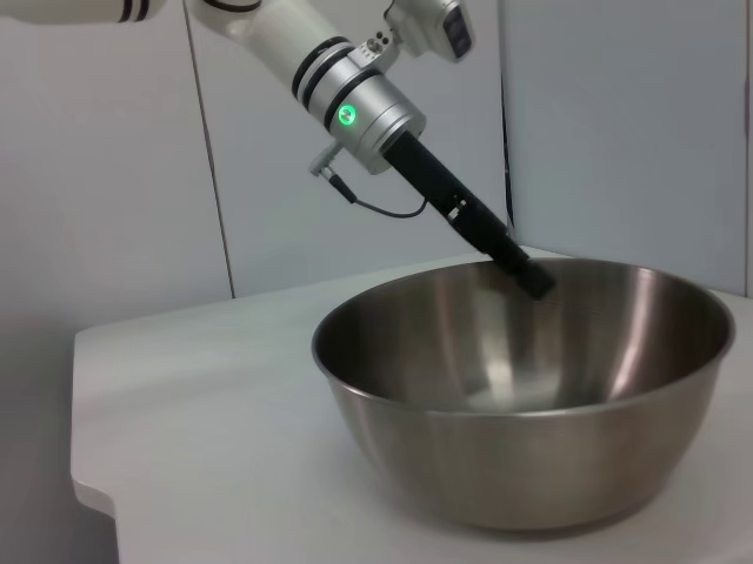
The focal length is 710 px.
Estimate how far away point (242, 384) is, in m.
0.595
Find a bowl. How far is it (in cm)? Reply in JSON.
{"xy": [530, 434], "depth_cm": 30.8}
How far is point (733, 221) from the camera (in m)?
0.687
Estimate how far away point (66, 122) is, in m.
0.779
